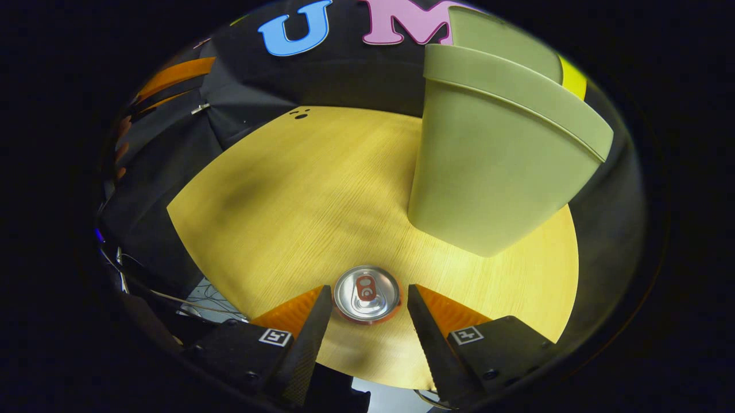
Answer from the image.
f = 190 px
Q: Under 49 centimetres from the camera, the point at [230, 222]?
A: yep
Q: Distance of the point at [443, 114] from camera < 7 centimetres?
A: nope
Q: Tell me the distance from the viewpoint to the point at [267, 246]. Answer in centimeters. Answer in a sentence.
A: The distance from the camera to the point at [267, 246] is 25.3 centimetres.
Q: Please tell me whether the point at [271, 223] or the point at [352, 124] is farther from the camera. Answer in a sentence.
A: Seen from the camera, of the point at [271, 223] and the point at [352, 124] the further one is the point at [352, 124].
Q: So how far away from us is the point at [522, 236] in this picture (centimeters)? Answer in a sentence.
A: The camera is separated from the point at [522, 236] by 15.4 centimetres.
